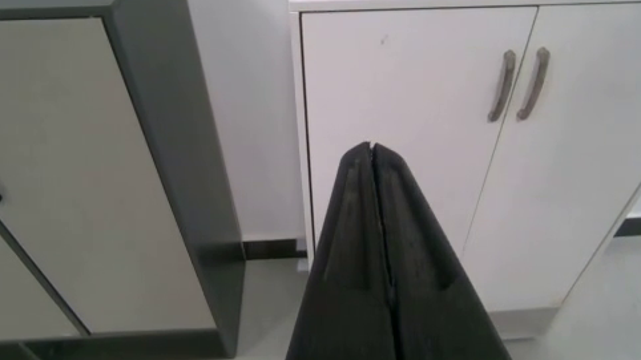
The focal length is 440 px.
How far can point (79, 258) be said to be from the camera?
72.6 centimetres

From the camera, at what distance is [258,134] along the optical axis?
93.2cm

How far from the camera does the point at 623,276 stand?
3.743ft

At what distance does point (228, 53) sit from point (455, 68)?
0.437 metres

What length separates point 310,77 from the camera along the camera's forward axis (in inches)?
21.18

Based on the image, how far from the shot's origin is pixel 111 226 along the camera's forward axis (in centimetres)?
68.0

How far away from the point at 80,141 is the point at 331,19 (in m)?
0.356

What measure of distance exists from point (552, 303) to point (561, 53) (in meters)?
0.652

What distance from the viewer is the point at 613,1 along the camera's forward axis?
18.97 inches

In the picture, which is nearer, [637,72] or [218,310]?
[637,72]

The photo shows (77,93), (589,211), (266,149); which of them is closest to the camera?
(77,93)

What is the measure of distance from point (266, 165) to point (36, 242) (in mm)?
460

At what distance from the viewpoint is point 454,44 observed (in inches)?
20.14

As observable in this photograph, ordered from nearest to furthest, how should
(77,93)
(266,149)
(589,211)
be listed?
(77,93)
(589,211)
(266,149)

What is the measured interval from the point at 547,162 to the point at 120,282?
741 mm

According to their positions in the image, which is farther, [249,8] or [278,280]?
[278,280]

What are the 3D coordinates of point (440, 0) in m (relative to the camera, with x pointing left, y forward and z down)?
(-0.133, 0.473, -0.199)

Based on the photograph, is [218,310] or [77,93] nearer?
[77,93]

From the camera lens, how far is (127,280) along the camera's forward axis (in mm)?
778

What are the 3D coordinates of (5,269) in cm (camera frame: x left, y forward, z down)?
(51.6, 72.8, 14.6)

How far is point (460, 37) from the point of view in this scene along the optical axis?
506 millimetres

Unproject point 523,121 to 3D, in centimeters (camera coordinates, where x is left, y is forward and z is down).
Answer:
(-28.6, 60.0, -8.3)
